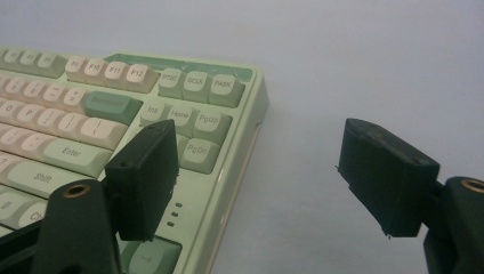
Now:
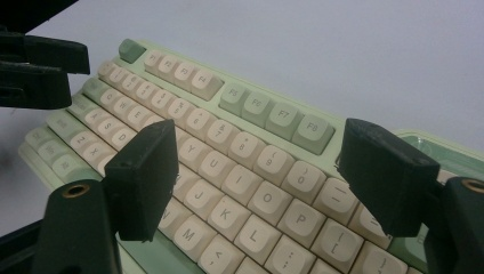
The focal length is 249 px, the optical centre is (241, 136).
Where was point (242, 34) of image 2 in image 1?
[48, 27]
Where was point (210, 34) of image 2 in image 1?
[20, 31]
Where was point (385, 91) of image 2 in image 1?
[142, 44]
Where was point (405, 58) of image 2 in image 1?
[161, 22]
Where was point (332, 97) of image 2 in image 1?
[106, 55]
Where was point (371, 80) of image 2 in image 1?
[135, 39]
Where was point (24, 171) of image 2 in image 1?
out of view
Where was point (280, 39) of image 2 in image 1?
[78, 26]
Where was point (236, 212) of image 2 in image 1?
out of view
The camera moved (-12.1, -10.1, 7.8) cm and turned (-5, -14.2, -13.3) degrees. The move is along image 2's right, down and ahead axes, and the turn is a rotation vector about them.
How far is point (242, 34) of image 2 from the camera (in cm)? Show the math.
Match in image 1: (48, 27)
Lens distortion: small
Corrected for the turn = (48, 27) rotated by (5, 14.2, 13.3) degrees = (154, -15)
Parallax in x = 154 - 242 = -88 px
Pixels from centre = 154 - 241 = -87 px
Depth = (focal length * move right - pixels from centre * move ahead) / parallax = (249 * (-12.1) - (-87) * 7.8) / (-88) = (-3012.9 - (-678.6)) / (-88) = -2334.3 / (-88) = 26.5 cm
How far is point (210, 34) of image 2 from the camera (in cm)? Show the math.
Match in image 1: (20, 31)
Lens distortion: small
Corrected for the turn = (20, 31) rotated by (5, 14.2, 13.3) degrees = (132, -14)
Parallax in x = 132 - 210 = -78 px
Pixels from centre = 132 - 241 = -109 px
Depth = (focal length * move right - pixels from centre * move ahead) / parallax = (249 * (-12.1) - (-109) * 7.8) / (-78) = (-3012.9 - (-850.2)) / (-78) = -2162.7 / (-78) = 27.7 cm
